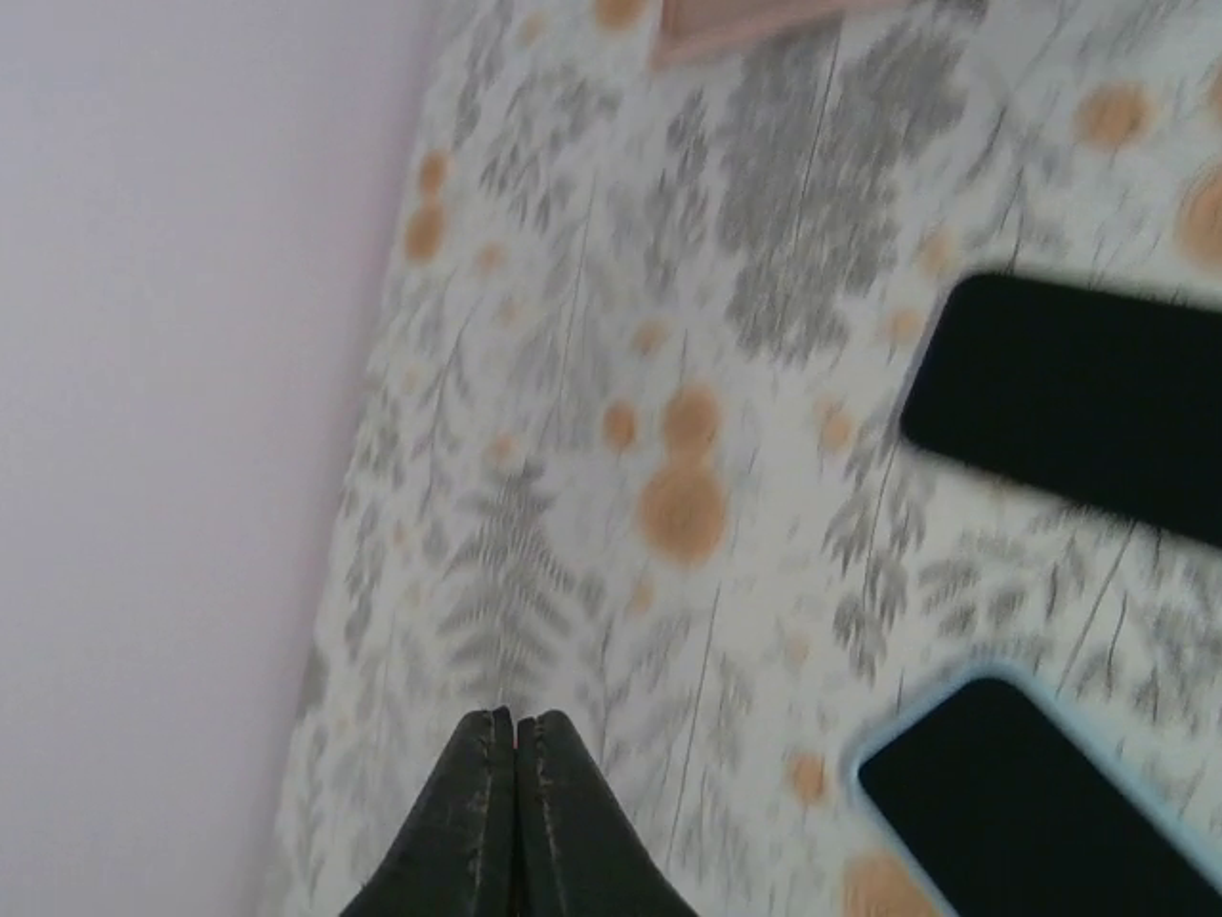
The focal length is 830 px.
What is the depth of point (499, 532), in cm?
45.4
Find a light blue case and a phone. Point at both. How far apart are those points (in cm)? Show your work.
Light blue case: pixel (1129, 788), depth ~ 24.7 cm
Phone: pixel (1117, 396), depth ~ 26.6 cm
Difference across the image ~ 12.0 cm
Depth difference = 26.6 - 24.7 = 1.9 cm
Total distance = sqrt(difference across the image**2 + depth difference**2) = sqrt(12.0**2 + 1.9**2) = 12.1 cm
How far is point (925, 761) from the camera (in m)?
0.28
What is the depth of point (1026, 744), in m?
0.26
